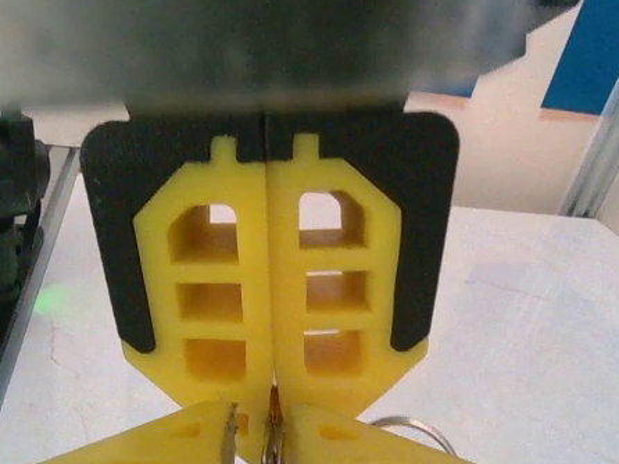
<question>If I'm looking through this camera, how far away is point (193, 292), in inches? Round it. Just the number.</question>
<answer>4</answer>
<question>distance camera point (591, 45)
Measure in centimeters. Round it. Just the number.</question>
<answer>75</answer>
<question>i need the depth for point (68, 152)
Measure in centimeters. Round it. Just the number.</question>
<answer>63</answer>
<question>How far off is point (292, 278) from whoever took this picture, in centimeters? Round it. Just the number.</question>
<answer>9</answer>
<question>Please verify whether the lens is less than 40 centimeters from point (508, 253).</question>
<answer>No.</answer>
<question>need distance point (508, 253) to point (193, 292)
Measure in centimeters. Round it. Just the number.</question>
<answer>61</answer>
